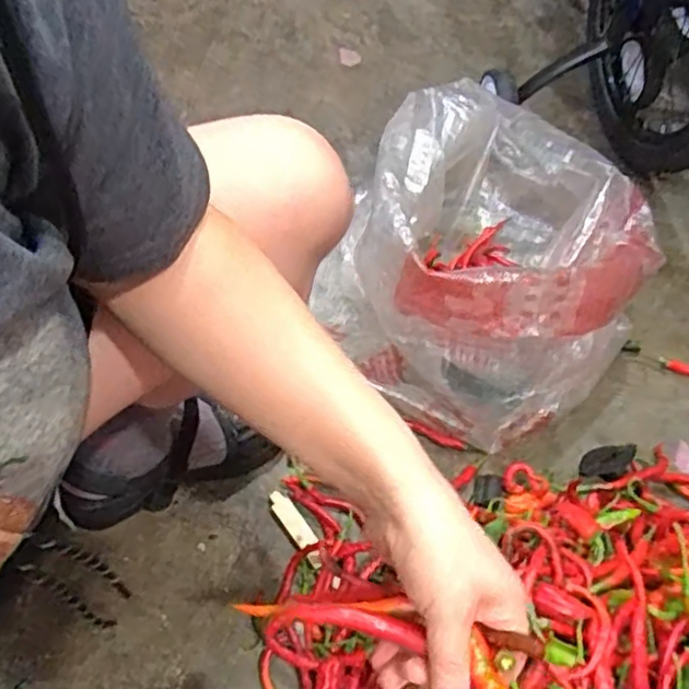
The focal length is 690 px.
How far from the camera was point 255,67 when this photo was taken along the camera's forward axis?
112.2cm

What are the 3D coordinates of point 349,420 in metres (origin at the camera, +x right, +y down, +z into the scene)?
(0.003, 0.039, 0.359)

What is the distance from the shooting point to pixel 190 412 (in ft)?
2.190

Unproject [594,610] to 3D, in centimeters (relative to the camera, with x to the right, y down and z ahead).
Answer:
(20.1, 21.4, 56.0)

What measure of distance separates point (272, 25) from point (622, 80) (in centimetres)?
56.2

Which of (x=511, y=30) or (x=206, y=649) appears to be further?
(x=511, y=30)

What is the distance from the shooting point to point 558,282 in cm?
65.9

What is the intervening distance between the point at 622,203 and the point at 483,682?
23.17 inches

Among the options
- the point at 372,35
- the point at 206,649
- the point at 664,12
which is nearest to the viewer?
the point at 206,649

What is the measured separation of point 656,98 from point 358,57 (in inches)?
19.09

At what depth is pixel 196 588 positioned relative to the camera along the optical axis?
703 millimetres

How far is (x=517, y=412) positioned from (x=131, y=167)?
554 millimetres

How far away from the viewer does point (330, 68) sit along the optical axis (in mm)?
1111

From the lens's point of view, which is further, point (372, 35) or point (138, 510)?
point (372, 35)

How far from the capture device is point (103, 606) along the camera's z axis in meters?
0.688

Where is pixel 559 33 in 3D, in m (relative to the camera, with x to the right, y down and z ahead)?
(0.357, -0.517, 1.156)

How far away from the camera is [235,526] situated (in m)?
0.734

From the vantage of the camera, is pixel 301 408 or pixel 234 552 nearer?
pixel 301 408

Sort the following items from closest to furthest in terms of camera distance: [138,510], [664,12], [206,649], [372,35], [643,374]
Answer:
[206,649]
[138,510]
[643,374]
[664,12]
[372,35]

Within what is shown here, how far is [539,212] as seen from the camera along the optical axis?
94.4 cm

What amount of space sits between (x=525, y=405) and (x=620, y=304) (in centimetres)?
13.9

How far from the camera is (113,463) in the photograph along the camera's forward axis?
0.644 metres

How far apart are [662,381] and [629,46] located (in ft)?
1.809
